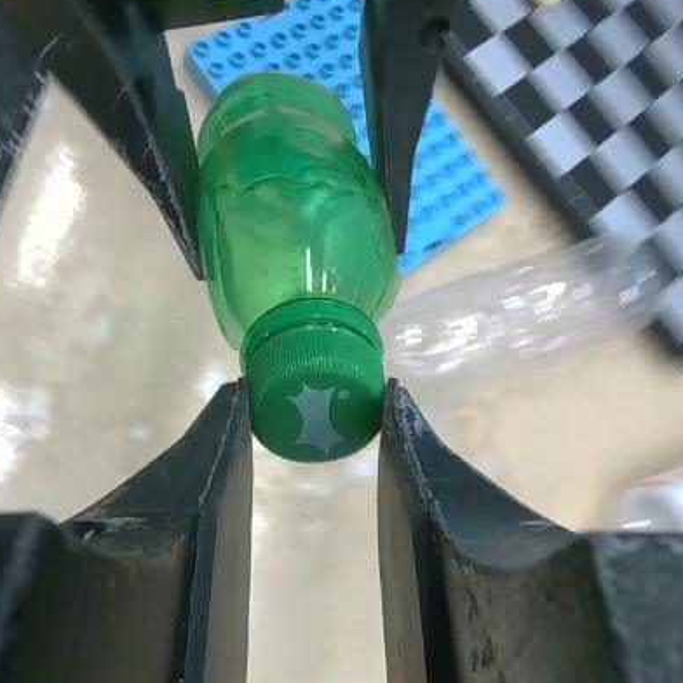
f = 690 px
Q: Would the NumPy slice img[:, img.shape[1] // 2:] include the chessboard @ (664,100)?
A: Yes
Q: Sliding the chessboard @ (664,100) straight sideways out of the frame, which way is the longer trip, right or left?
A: Left
